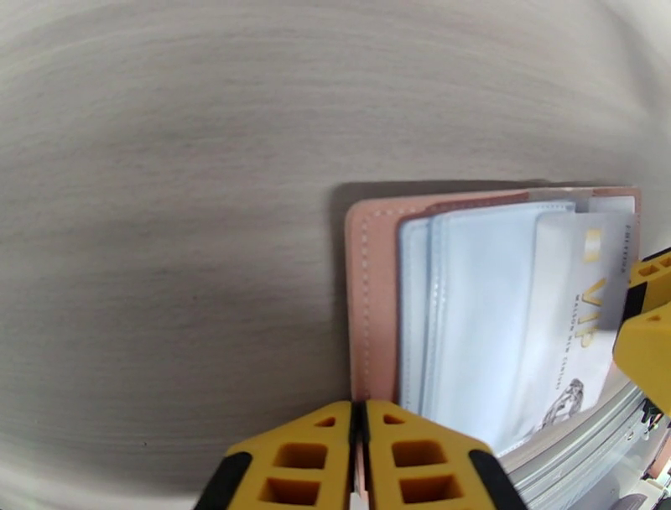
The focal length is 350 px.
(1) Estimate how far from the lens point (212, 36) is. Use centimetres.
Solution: approx. 6.4 centimetres
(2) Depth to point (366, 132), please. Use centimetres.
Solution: approx. 8.0 centimetres
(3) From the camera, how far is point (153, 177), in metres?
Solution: approx. 0.066 metres
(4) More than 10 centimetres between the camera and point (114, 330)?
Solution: nope
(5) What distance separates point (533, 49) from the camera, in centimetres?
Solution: approx. 9.4 centimetres
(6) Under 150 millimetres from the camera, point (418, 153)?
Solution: yep
